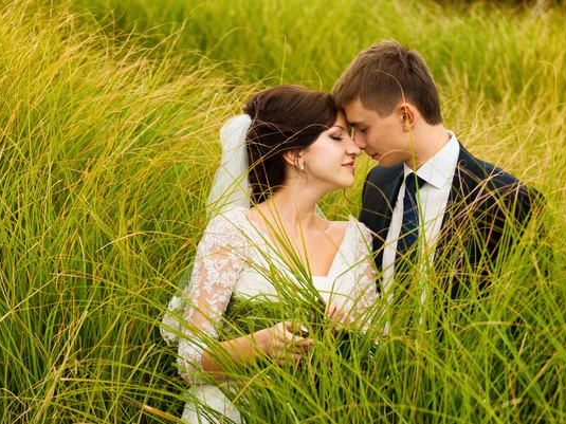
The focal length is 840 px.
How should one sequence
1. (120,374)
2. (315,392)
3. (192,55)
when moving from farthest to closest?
(192,55)
(120,374)
(315,392)

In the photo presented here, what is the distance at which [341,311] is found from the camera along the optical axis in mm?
2855

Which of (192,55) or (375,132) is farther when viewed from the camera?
(192,55)

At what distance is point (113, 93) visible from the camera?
441cm

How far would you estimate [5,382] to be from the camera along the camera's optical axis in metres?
3.06

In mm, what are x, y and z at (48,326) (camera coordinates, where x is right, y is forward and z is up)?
(-855, 3069, -416)

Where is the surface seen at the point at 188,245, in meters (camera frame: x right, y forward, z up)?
(-0.39, 3.54, -0.14)

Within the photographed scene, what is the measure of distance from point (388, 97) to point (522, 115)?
3.57 metres

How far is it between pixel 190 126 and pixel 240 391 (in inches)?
75.6

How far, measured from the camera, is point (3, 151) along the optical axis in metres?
3.81

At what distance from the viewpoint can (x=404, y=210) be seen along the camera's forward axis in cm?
368

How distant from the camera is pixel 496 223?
3333 millimetres

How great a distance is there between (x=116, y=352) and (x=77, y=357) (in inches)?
6.3

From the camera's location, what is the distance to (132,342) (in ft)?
10.5

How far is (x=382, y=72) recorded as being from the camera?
3.56 meters

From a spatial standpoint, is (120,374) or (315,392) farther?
(120,374)

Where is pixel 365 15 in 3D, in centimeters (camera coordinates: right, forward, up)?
(91, 927, 216)

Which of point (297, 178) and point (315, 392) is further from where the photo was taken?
point (297, 178)

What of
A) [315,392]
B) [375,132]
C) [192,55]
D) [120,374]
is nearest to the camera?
[315,392]

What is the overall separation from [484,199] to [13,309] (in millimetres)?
1817

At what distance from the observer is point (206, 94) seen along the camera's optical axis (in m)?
5.76

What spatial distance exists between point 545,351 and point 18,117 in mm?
2668

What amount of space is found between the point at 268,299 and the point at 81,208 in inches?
35.4
